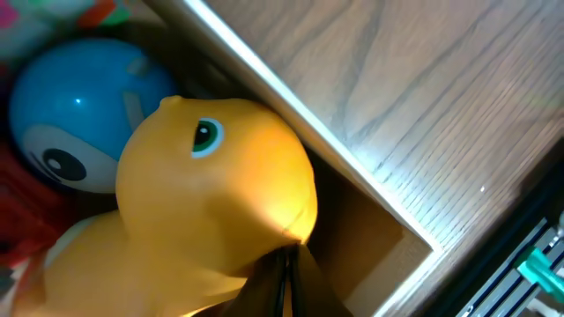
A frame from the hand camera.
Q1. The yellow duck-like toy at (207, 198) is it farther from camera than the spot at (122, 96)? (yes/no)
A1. no

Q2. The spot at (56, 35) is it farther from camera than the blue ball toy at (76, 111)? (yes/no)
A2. yes

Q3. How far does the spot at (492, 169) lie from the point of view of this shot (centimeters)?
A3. 21.6

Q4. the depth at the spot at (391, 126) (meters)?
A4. 0.185

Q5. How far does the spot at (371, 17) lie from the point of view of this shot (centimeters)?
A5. 16.4

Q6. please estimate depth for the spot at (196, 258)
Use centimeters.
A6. 8.9

